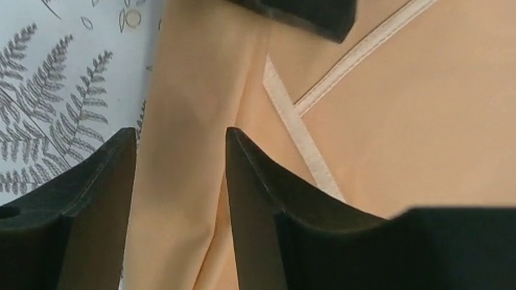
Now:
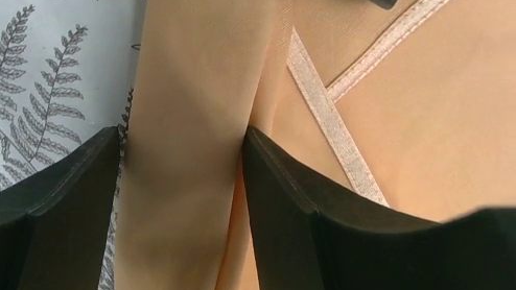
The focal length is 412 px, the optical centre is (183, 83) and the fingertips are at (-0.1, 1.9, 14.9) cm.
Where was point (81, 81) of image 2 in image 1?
[107, 94]
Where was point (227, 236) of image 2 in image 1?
[215, 224]
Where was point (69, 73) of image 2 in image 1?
[97, 87]
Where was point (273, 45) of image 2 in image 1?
[251, 72]
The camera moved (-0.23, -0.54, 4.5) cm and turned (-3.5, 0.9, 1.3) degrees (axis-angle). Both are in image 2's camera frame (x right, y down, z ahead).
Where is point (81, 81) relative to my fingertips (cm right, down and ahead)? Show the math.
Match in image 1: (107, 94)
Lens distortion: small
With the camera's turn undone = (107, 94) rotated by (3.5, -0.9, -1.3) degrees = (100, 71)
Shift in x = 100 − 81 = 19 px
Pixels from centre = 100 − 183 = -83 px
Depth = (focal length × move right − pixels from centre × move ahead) ÷ shift = (412 × (-0.23) − (-83) × 4.5) ÷ 19 = (-94.76 − (-373.5)) ÷ 19 = 278.74 ÷ 19 = 14.7 cm
Right of the camera = (x − centre x) × depth ÷ focal length = (81 − 183) × 14.7 ÷ 412 = -3.6 cm
Down from the camera = (y − centre y) × depth ÷ focal length = (81 − 83) × 14.7 ÷ 412 = -0.1 cm
From the fingertips = (right, down, depth) − fingertips = (-3.6, -0.1, 14.7) − (-0.1, 1.9, 14.9) = (-3.5, -2.0, -0.2) cm
Is that point where the fingertips would close? maybe
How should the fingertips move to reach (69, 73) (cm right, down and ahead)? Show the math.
Match in image 1: (97, 87)
Lens distortion: small
With the camera's turn undone = (97, 87) rotated by (3.5, -0.9, -1.3) degrees = (90, 64)
Shift in x = 90 − 69 = 21 px
Pixels from centre = 90 − 183 = -93 px
Depth = (focal length × move right − pixels from centre × move ahead) ÷ shift = (412 × (-0.23) − (-93) × 4.5) ÷ 21 = (-94.76 − (-418.5)) ÷ 21 = 323.74 ÷ 21 = 15.4 cm
Right of the camera = (x − centre x) × depth ÷ focal length = (69 − 183) × 15.4 ÷ 412 = -4.3 cm
Down from the camera = (y − centre y) × depth ÷ focal length = (73 − 83) × 15.4 ÷ 412 = -0.4 cm
From the fingertips = (right, down, depth) − fingertips = (-4.3, -0.4, 15.4) − (-0.1, 1.9, 14.9) = (-4.2, -2.3, 0.5) cm
Is that point where the fingertips would close? no
